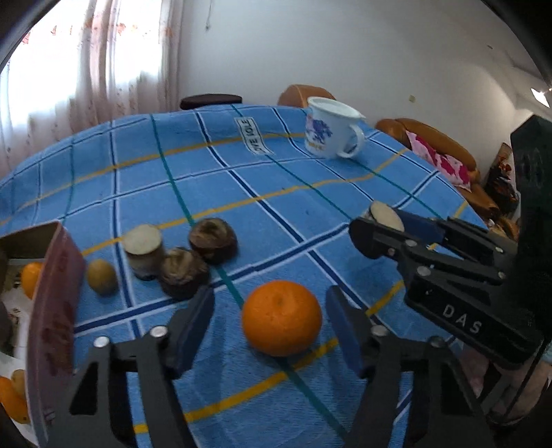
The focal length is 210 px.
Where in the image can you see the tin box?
(55, 303)

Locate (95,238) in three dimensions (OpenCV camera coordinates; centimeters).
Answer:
(-17.3, 0.3, 15.7)

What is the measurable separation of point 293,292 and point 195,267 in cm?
6.9

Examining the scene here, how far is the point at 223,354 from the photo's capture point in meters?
0.114

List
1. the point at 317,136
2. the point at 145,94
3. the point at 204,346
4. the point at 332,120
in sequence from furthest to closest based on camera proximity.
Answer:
the point at 145,94
the point at 317,136
the point at 332,120
the point at 204,346

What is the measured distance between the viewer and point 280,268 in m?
0.167

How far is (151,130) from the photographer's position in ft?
0.874

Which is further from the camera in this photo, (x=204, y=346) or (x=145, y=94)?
(x=145, y=94)

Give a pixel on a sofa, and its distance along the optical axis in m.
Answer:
(434, 142), 1.811 m

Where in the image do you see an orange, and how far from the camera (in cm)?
[282, 317], 10.1 cm

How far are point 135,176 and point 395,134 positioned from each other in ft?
8.421

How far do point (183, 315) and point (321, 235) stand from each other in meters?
0.147

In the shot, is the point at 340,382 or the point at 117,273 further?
the point at 117,273

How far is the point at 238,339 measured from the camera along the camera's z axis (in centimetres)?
12.3

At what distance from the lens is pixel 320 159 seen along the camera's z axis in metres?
0.347

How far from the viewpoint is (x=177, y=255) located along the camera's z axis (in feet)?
0.450

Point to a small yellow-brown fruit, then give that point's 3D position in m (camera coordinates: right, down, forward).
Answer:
(101, 276), at (-0.124, 0.030, 0.116)

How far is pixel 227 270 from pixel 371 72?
109.26 inches

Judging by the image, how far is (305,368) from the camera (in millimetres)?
113

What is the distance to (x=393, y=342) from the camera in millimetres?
63

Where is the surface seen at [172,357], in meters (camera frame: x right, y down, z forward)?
(-0.035, 0.044, 0.061)
